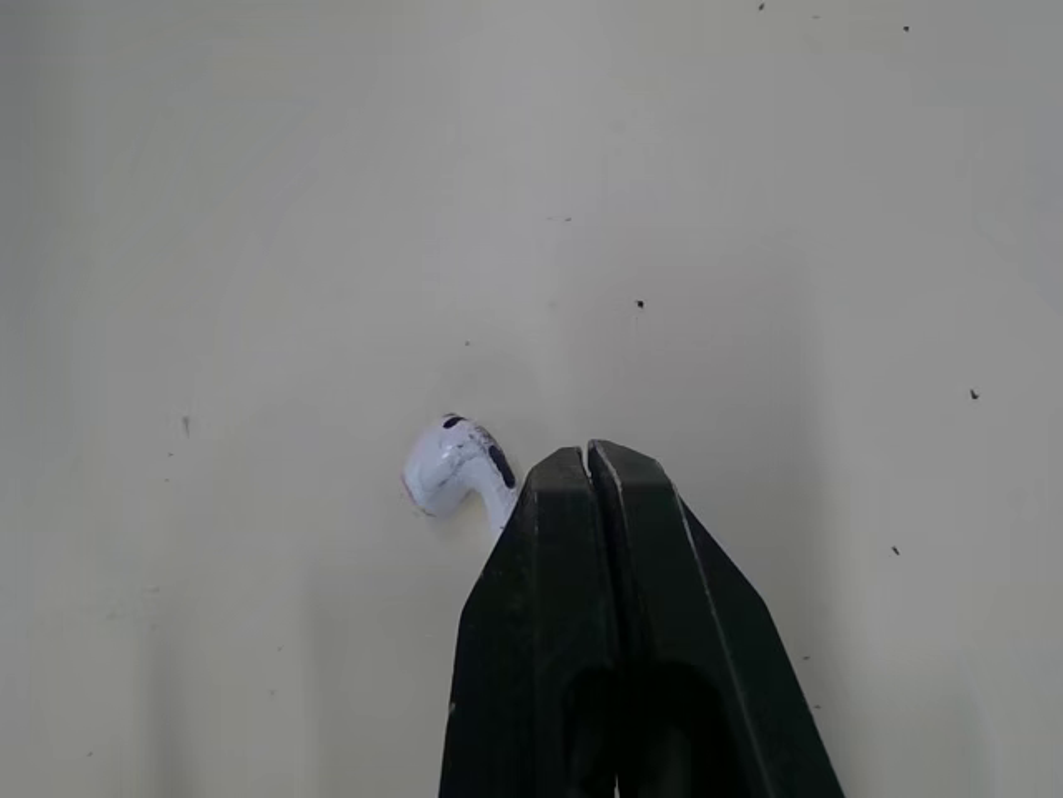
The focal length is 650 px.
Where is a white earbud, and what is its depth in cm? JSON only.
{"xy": [455, 458], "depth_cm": 12.0}
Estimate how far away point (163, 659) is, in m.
0.120
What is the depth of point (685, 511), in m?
0.075
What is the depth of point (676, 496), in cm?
7.7
